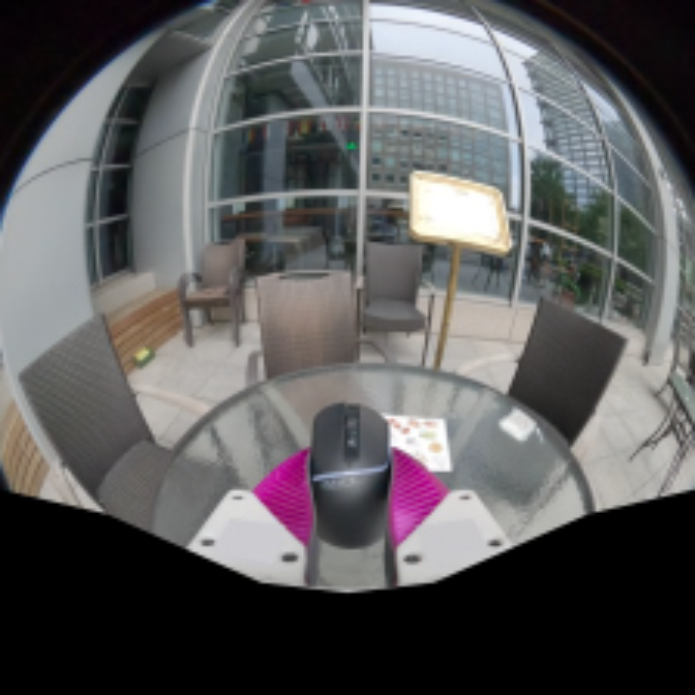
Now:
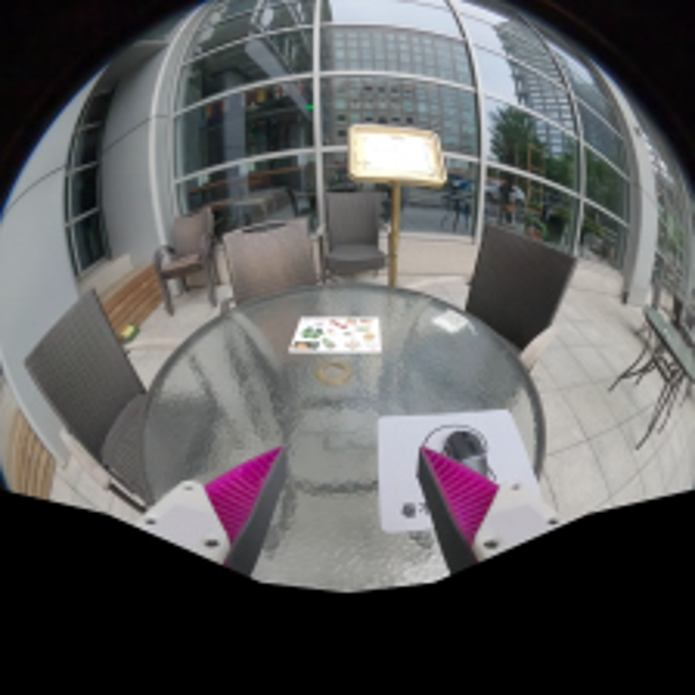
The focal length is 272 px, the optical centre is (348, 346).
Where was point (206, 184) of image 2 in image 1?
[241, 213]
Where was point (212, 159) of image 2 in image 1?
[249, 188]
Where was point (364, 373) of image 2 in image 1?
hidden
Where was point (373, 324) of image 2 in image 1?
[440, 430]
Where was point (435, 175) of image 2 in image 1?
[500, 241]
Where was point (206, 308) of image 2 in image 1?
[228, 347]
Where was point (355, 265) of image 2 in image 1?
[391, 324]
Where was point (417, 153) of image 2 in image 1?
[482, 213]
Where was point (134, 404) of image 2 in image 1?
[140, 451]
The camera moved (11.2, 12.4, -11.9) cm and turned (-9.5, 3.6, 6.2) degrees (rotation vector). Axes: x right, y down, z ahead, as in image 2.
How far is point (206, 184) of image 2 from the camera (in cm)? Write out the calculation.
Same point in image 1: (241, 213)
Lens distortion: too large to triangulate
Depth by eye ~ 252.6 cm
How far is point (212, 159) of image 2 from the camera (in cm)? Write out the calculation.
Same point in image 1: (249, 188)
Lens distortion: too large to triangulate
Depth by eye ~ 229.9 cm
